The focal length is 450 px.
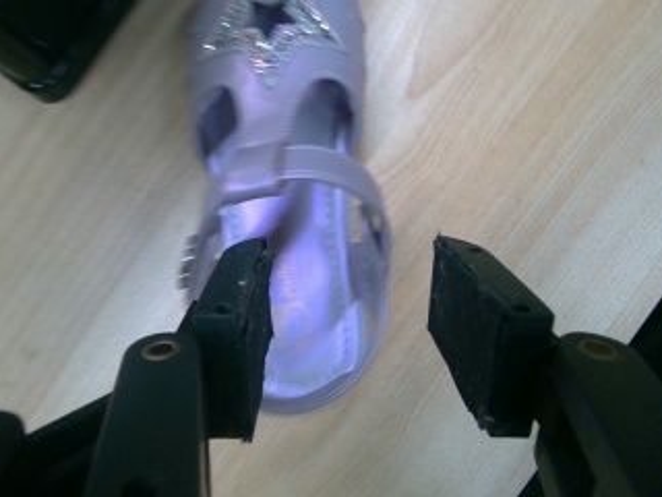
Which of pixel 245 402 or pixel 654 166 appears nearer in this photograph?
pixel 245 402

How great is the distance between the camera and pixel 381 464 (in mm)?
180

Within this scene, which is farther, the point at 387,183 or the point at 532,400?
the point at 387,183

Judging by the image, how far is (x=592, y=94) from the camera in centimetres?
18.8

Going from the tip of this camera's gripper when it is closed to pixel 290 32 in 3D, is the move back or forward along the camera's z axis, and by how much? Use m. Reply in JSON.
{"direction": "forward", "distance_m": 0.041}

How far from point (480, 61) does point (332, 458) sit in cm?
17.4

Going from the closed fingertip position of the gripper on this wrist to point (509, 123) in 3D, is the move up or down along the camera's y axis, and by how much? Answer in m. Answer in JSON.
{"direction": "up", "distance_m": 0.058}

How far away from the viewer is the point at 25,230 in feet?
0.61

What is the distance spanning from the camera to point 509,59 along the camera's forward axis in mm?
189

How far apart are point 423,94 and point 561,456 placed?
0.502 feet

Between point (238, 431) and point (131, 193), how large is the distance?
14.3cm

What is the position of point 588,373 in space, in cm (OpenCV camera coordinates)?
(3.6, 1.8, 6.5)

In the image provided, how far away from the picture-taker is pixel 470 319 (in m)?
0.09

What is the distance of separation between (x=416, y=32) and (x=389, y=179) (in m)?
0.06

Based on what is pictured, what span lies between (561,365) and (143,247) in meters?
0.17

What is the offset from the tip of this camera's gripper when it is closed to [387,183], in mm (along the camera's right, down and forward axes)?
(20, -33, 73)

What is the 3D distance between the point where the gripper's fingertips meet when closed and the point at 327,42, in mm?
90

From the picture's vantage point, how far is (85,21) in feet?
0.59

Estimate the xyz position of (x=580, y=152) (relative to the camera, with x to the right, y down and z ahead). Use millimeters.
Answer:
(100, -39, 187)

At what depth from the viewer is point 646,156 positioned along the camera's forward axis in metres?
0.19

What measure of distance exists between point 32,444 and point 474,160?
17.4 centimetres

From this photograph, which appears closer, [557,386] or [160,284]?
[557,386]

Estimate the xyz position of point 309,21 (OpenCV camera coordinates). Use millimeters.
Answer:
(-8, -79, 155)

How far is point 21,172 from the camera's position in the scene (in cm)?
18.8

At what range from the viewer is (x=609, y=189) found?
0.610 feet
